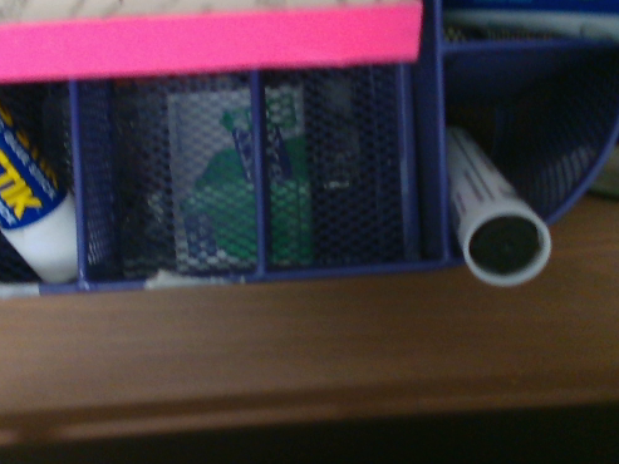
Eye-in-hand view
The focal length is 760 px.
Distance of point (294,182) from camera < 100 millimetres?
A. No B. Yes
A. No
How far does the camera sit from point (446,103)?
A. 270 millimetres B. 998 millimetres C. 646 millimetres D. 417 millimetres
A. 270 millimetres
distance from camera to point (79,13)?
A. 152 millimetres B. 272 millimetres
A. 152 millimetres
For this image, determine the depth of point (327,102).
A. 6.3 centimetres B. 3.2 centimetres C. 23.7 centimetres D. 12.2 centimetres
C. 23.7 centimetres
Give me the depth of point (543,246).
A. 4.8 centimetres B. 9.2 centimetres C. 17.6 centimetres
C. 17.6 centimetres
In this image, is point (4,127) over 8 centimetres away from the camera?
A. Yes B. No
A. Yes
